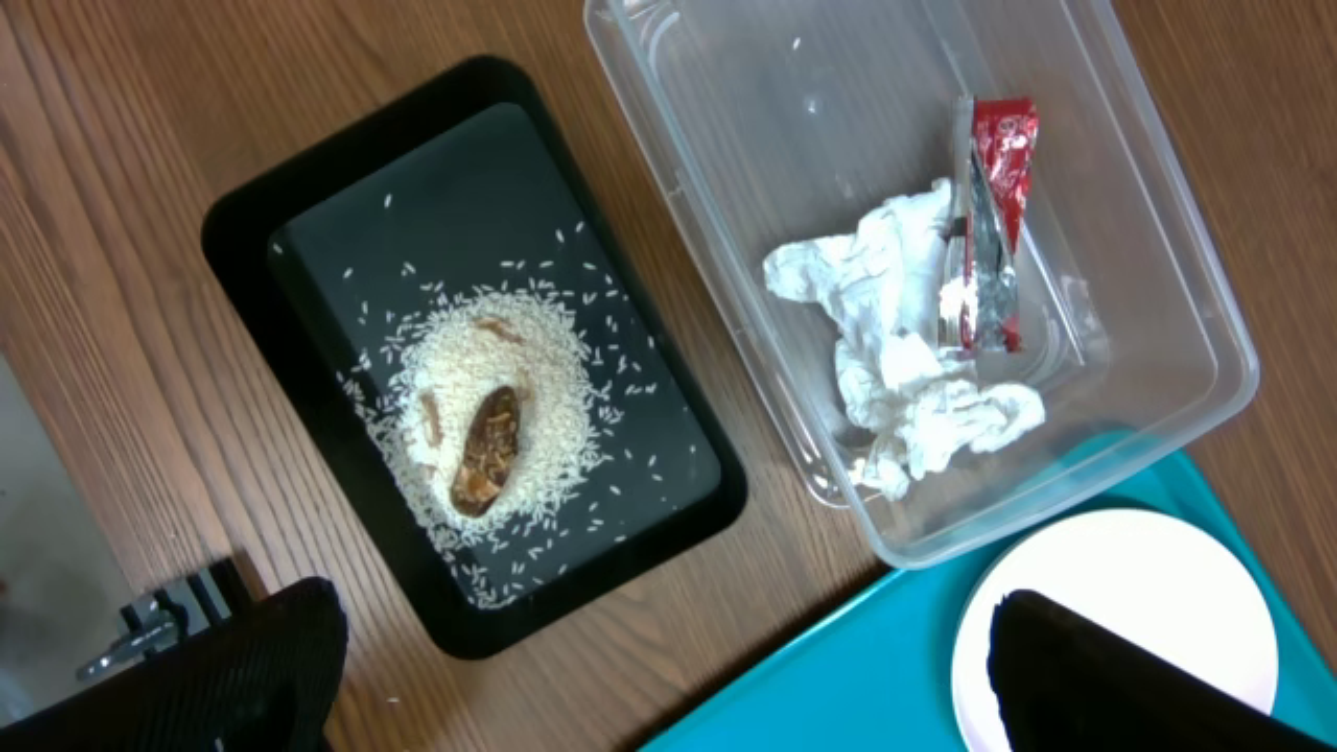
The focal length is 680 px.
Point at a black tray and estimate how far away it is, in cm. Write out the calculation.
Location: (456, 153)
Edge pixels: (346, 130), (603, 592)
Span in the image = √((603 − 346)² + (592 − 130)²) = 529 px
True span ≈ 28.2 cm
Distance = focal length × true span / span in the image = 680 × 28.2 / 529 = 36.2 cm
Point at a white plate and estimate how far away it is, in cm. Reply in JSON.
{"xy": [1124, 565], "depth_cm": 39.3}
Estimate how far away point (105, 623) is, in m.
0.38
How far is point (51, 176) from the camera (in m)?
0.36
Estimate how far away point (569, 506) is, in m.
0.39
